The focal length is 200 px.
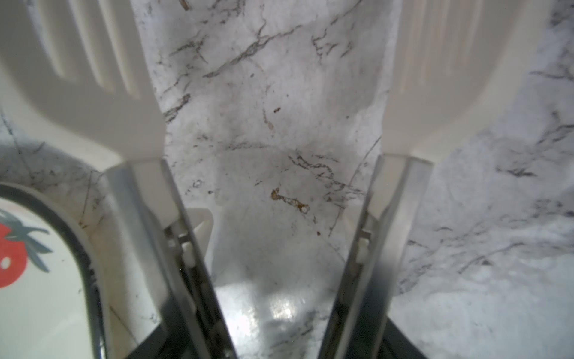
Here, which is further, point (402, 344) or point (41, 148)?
point (41, 148)

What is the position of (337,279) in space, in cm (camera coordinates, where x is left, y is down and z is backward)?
(-2.4, 4.5, -10.0)

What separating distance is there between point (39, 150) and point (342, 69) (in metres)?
0.148

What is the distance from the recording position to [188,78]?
0.089 metres

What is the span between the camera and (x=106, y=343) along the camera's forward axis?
3.47 inches

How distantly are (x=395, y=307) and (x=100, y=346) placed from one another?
135mm

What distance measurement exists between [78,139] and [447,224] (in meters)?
0.136

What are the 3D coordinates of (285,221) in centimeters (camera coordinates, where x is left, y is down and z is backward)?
(0.1, 1.9, -9.7)

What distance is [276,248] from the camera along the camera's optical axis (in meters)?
0.099

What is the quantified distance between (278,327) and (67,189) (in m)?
0.122

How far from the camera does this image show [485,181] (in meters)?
0.094

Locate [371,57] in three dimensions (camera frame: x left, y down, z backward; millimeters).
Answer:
(-36, -49, -87)

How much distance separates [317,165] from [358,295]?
5.0 centimetres

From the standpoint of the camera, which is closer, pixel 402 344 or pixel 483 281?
pixel 402 344

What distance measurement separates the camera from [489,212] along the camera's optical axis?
0.095m

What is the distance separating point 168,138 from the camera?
0.304 feet

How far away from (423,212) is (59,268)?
7.00 inches

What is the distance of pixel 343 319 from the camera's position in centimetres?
6.8

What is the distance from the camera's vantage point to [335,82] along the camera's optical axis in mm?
89

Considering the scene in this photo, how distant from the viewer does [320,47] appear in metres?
0.087
